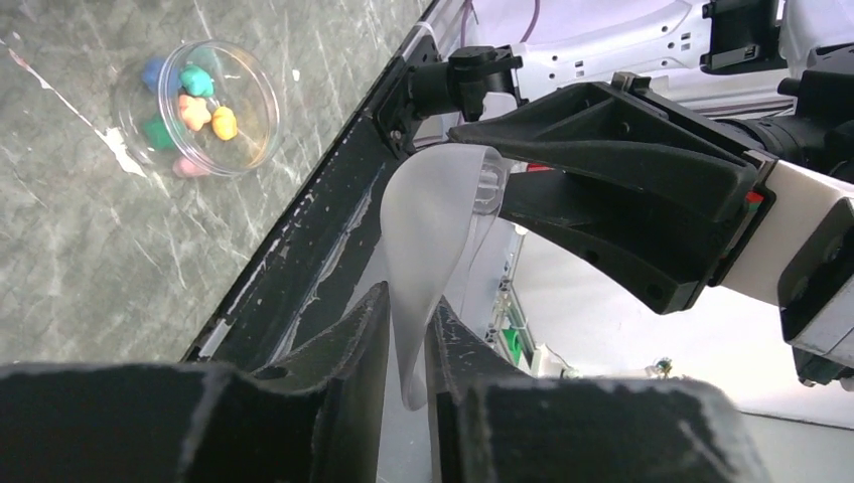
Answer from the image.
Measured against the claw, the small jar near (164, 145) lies left.
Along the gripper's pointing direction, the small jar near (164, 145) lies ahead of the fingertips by 6 in.
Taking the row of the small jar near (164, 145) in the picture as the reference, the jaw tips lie below it.
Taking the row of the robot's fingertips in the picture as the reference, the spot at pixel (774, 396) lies below it.
